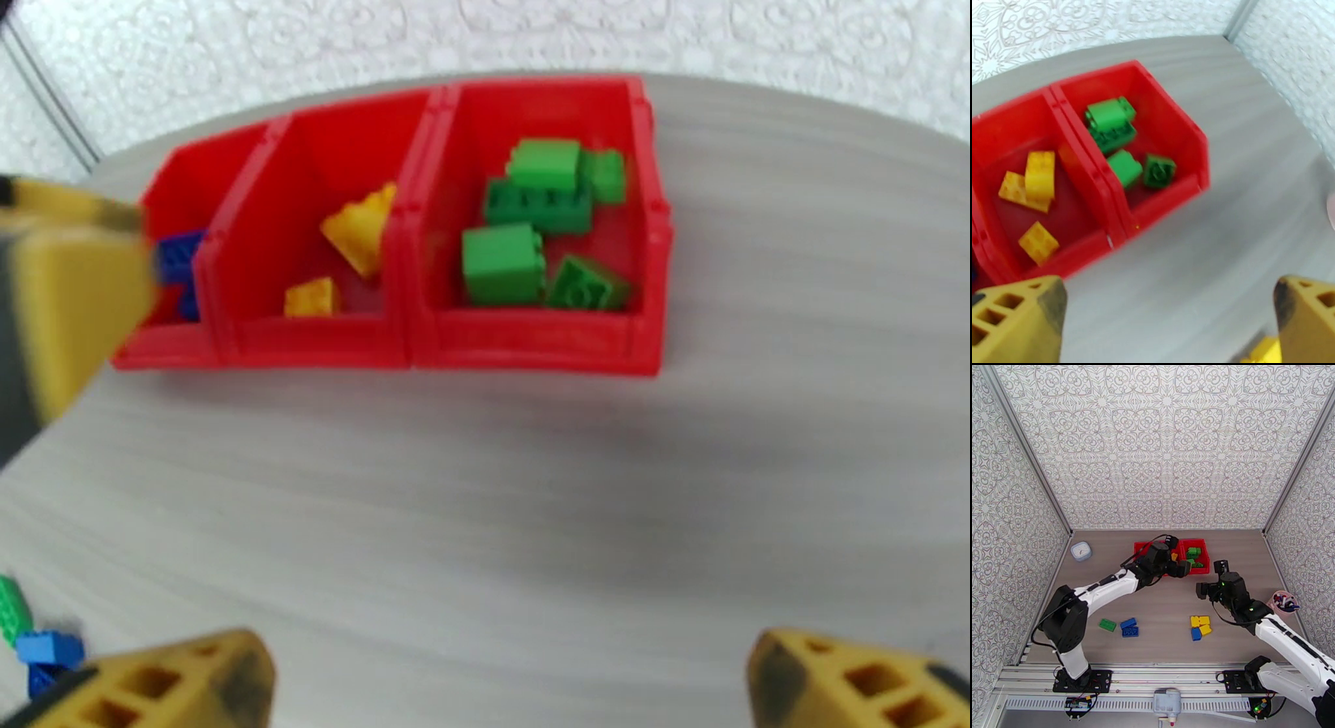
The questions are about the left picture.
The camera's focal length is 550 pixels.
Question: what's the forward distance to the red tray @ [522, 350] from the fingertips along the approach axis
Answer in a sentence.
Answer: The approach-axis offset between the TCP and the red tray @ [522, 350] is 0.178m.

